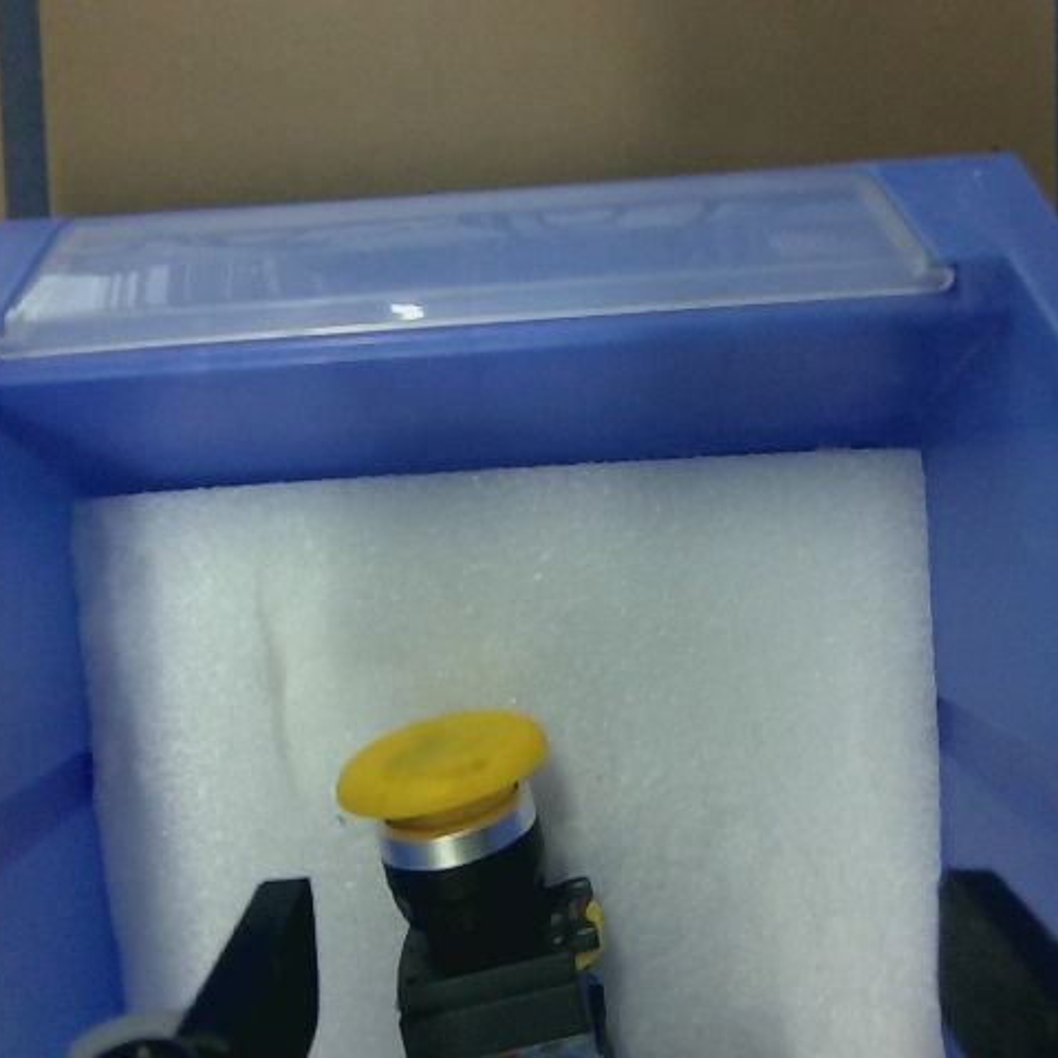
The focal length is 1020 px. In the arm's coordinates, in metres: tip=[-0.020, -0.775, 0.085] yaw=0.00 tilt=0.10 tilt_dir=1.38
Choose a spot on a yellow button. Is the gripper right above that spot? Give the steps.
Yellow button: at (452, 761)
Going straight down, the gripper lands at: (598, 811)
Error right in the image: about -0.028 m
Error up in the image: about 0.017 m
Image right, in the arm's axes = (cos(yaw), sin(yaw)) = (cos(0.00), sin(0.00)) = (1.000, 0.000)
Image up, in the arm's axes = (-sin(yaw), cos(yaw)) = (0.000, 1.000)
Move = error right * image right + error up * image up = -0.028 * (1.000, 0.000) + 0.017 * (0.000, 1.000) = (-0.028, 0.017) m
Goal = tip + move = (-0.020, -0.775) + (-0.028, 0.017) = (-0.048, -0.758) m
Distance to move = sqrt((-0.028)^2 + 0.017^2) = 0.033 m
Lined up (within 0.02 m)? 0.033 >= 0.02, so no
